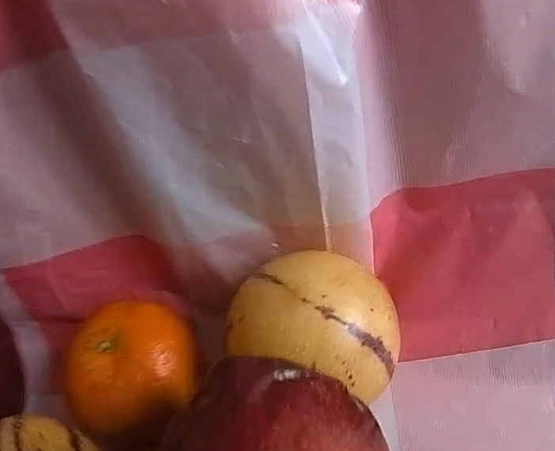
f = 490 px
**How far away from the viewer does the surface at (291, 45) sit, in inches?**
The surface at (291, 45) lies at roughly 3.5 in from the camera.

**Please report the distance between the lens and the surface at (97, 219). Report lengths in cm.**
The surface at (97, 219) sits 12.6 cm from the camera.

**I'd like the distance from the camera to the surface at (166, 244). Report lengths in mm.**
Seen from the camera, the surface at (166, 244) lies at a depth of 130 mm.

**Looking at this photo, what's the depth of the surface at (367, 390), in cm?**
The surface at (367, 390) is at a depth of 11.2 cm.

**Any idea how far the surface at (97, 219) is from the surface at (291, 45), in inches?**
The real-world distance between the surface at (97, 219) and the surface at (291, 45) is approximately 2.8 in.

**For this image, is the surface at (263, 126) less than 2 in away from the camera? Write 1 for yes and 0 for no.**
0

